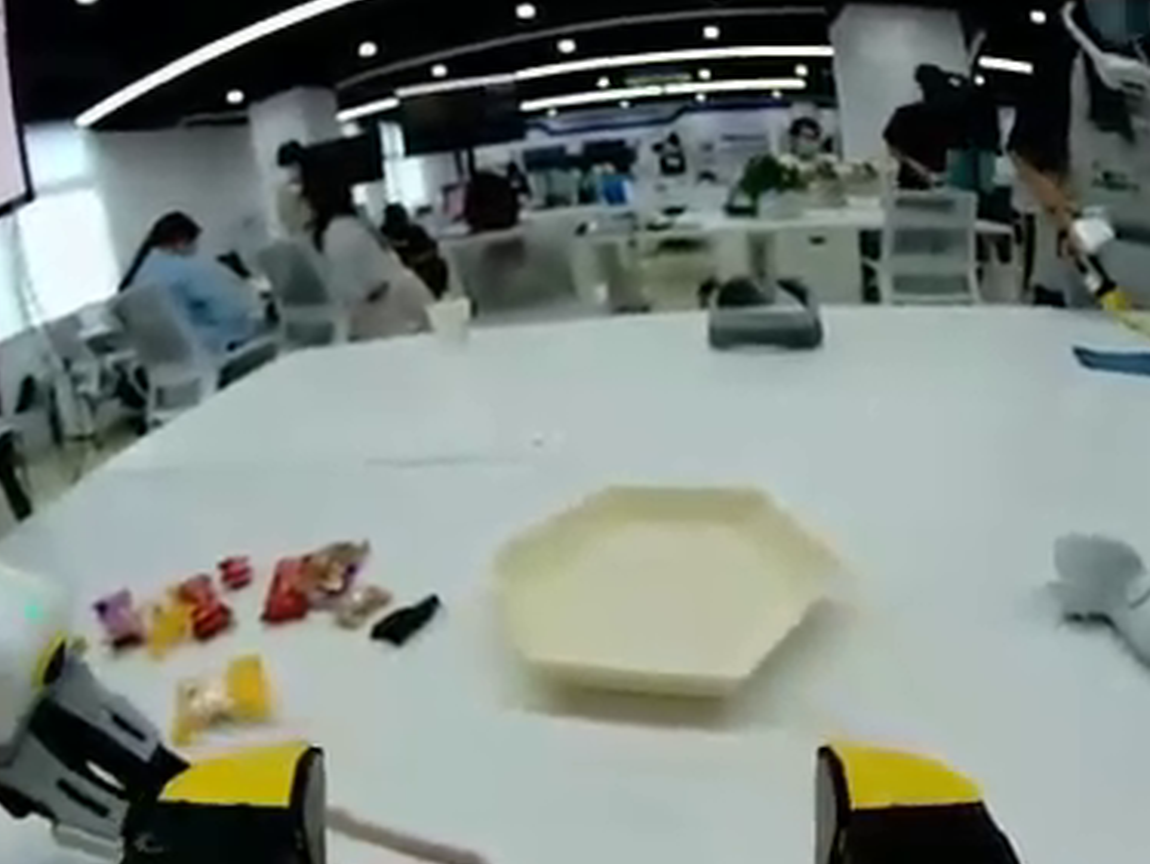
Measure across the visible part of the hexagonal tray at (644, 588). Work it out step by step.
Physical size ≈ 19.9 cm
Edges: (498, 585), (821, 597)
Apparent size = √((821 - 498)² + (597 - 585)²) = 323 px
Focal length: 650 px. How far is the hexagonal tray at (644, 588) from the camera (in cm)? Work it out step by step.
Depth = focal length · physical size / apparent size = 650 · 19.9 / 323 = 40.0 cm
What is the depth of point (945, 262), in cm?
246.4
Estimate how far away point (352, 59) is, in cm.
499.0
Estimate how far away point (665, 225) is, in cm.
289.0
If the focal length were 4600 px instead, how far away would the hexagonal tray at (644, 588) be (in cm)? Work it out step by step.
Depth = focal length · physical size / apparent size = 4600 · 19.9 / 323 = 283.4 cm
